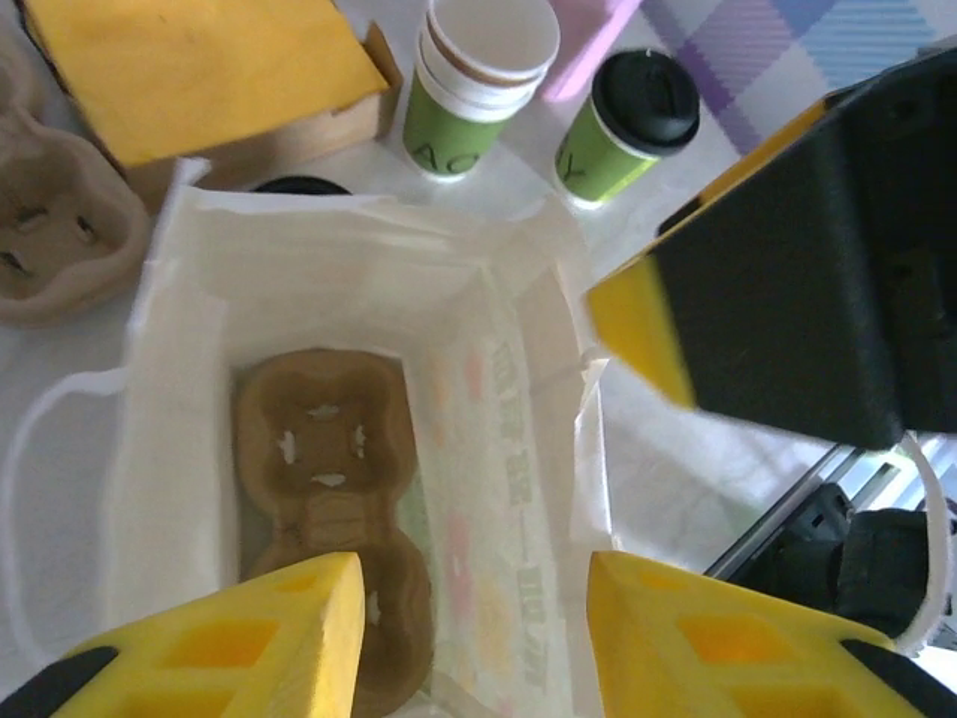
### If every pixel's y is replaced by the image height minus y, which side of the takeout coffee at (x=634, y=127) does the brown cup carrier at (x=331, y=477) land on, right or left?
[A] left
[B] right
[A]

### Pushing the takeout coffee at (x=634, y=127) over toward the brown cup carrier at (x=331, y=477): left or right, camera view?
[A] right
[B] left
[B]

